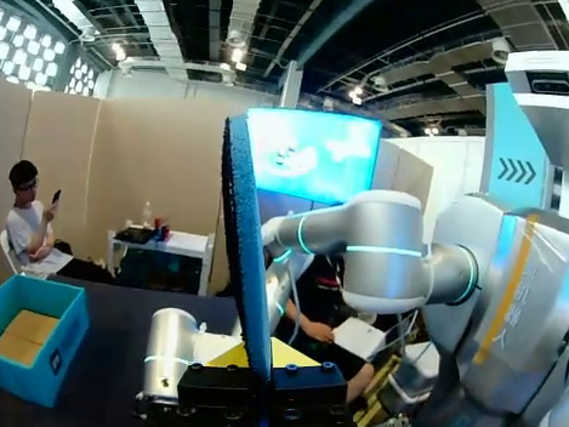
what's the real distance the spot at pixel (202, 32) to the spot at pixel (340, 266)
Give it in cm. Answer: I'd say 651.7cm.
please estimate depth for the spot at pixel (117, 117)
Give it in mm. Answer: 2009mm.
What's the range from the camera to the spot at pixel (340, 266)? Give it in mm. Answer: Estimated at 1504mm.
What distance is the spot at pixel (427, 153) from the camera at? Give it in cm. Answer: 306.8cm from the camera.
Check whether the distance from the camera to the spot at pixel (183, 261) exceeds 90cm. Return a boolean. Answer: True
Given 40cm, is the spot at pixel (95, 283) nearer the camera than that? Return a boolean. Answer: False
